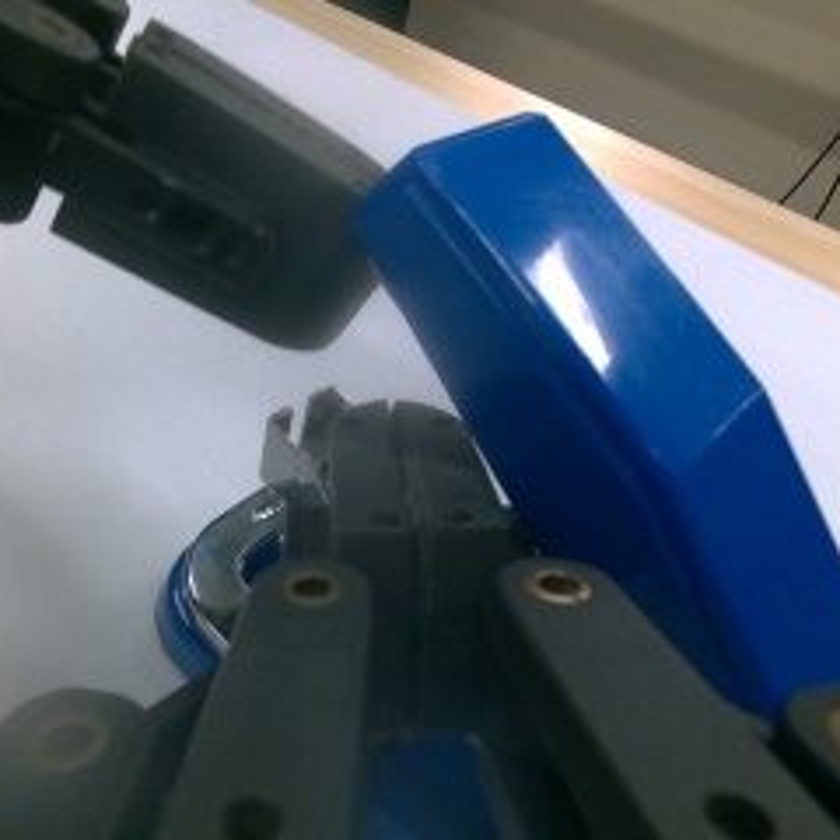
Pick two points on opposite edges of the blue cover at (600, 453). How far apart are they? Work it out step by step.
Actual size ≈ 2.6 cm
Endpoints: (513, 503), (748, 371)
Apparent size = √((748 − 513)² + (503 − 371)²) = 270 px
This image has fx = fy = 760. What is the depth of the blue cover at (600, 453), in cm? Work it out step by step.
Depth = focal length × actual size / apparent size = 760 × 2.6 / 270 = 7.3 cm
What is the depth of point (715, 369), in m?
0.074
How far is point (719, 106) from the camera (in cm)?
118.7
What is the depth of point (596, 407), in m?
0.069
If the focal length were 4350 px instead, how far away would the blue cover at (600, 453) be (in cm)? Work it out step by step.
Depth = focal length × actual size / apparent size = 4350 × 2.6 / 270 = 41.9 cm
